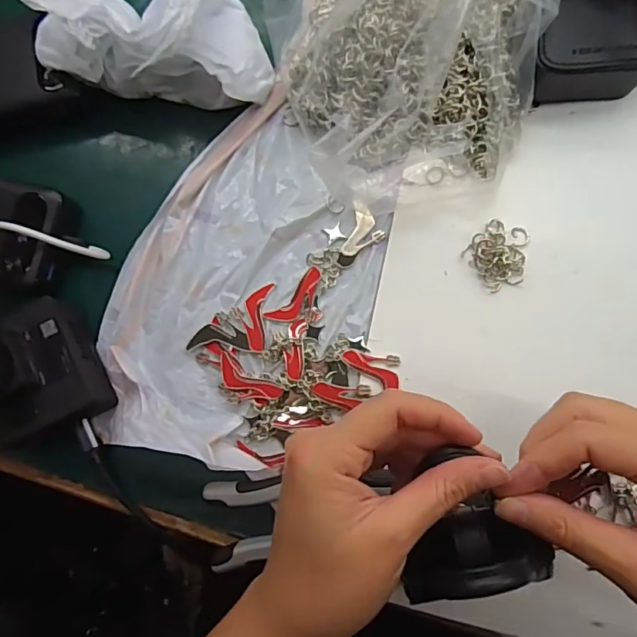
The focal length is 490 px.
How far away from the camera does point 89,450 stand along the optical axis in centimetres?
31.2

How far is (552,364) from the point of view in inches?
11.69

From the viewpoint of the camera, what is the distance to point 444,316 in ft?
1.02

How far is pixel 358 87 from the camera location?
319mm

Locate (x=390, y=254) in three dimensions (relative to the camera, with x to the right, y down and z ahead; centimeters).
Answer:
(4.7, -4.1, 32.1)

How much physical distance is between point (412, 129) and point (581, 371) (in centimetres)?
18.7

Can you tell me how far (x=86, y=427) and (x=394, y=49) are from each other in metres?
0.31

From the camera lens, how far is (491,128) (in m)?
0.31

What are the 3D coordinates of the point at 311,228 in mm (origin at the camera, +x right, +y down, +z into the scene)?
(-5, -59, 332)

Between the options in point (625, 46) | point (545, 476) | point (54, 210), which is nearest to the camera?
point (545, 476)

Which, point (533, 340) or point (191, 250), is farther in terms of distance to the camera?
point (191, 250)

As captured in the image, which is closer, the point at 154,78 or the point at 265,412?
the point at 265,412

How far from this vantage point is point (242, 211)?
340mm

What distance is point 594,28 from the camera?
11.63 inches

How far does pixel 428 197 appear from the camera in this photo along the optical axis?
322 mm

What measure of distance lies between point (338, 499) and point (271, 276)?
0.581 ft

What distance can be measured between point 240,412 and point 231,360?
0.112ft

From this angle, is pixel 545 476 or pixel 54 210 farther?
pixel 54 210

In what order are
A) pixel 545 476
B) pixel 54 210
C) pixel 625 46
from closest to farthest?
1. pixel 545 476
2. pixel 625 46
3. pixel 54 210

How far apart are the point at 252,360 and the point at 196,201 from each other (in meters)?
0.12

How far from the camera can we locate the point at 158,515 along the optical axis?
0.31 meters

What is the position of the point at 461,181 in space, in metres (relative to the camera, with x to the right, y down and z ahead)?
(0.093, -0.088, 0.319)

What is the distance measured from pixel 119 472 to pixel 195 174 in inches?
8.10
